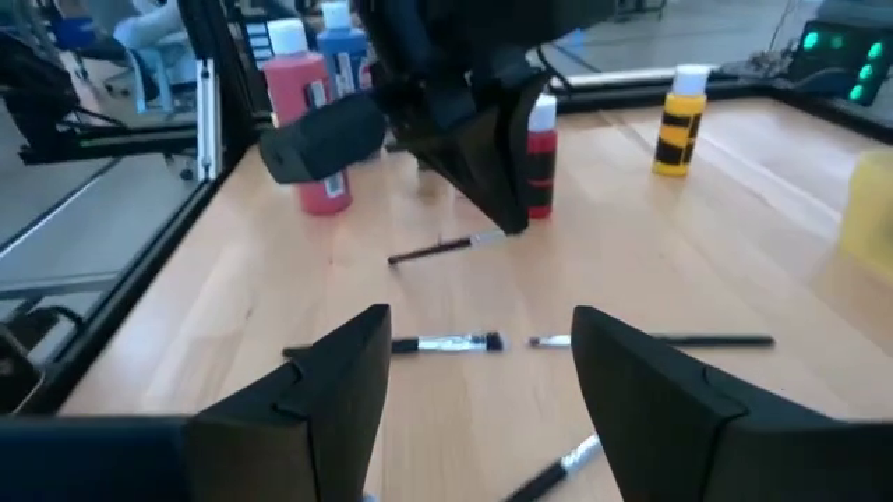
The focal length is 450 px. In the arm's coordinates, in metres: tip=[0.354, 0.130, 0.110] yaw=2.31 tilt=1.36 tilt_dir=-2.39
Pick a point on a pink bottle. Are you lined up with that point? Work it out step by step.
Pink bottle: at (296, 74)
Spot straight below the gripper: below the image
Offset right in the image ≈ -0.127 m
Offset up in the image ≈ 0.292 m
Image right, in the arm's axes = (cos(yaw), sin(yaw)) = (cos(2.31), sin(2.31)) = (-0.674, 0.739)
Image up, in the arm's axes = (-sin(yaw), cos(yaw)) = (-0.739, -0.674)
Move = offset right * image right + offset up * image up = -0.127 * (-0.674, 0.739) + 0.292 * (-0.739, -0.674) = (-0.130, -0.291) m
New position = tip + move = (0.354, 0.130) + (-0.130, -0.291) = (0.224, -0.161) m
Distance to move = sqrt((-0.130)^2 + (-0.291)^2) = 0.319 m
Lined up (within 0.02 m)? 0.319 >= 0.02, so no
